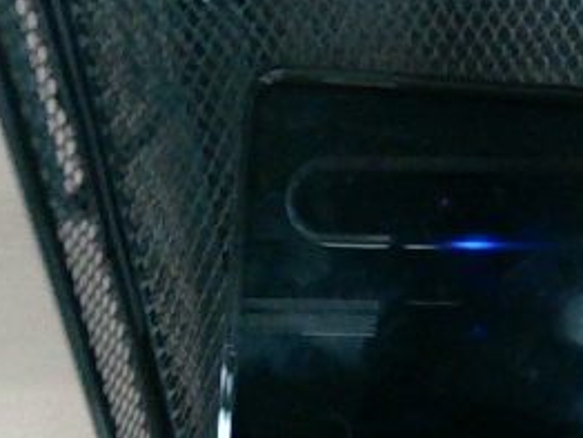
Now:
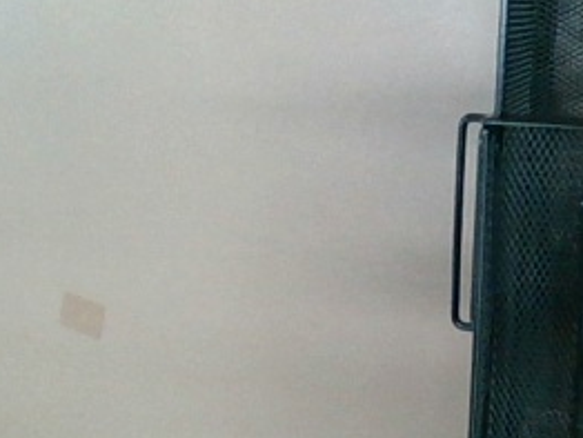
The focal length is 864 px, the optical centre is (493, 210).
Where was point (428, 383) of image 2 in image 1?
hidden
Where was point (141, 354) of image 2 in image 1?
out of view
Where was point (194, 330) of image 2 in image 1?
out of view
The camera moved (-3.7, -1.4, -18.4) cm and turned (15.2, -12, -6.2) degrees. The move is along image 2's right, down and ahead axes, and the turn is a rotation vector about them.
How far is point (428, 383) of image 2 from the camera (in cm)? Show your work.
Match in image 1: hidden, so can't triangulate
Estimated depth ≈ 51.7 cm
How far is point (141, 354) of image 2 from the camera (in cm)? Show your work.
Match in image 1: out of view, so can't triangulate
Estimated depth ≈ 54.7 cm
